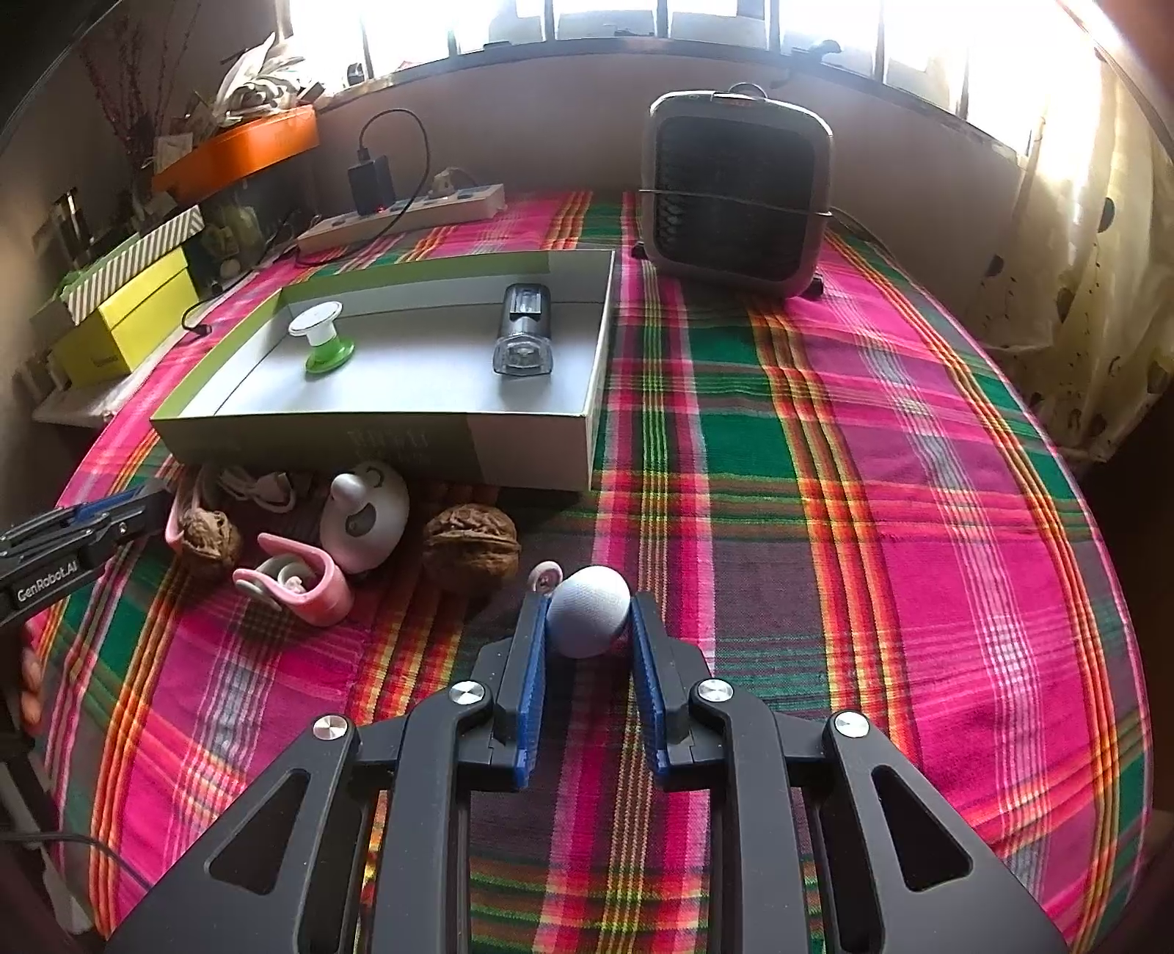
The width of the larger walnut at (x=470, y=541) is 28 mm.
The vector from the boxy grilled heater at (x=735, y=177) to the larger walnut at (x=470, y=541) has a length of 240 mm.
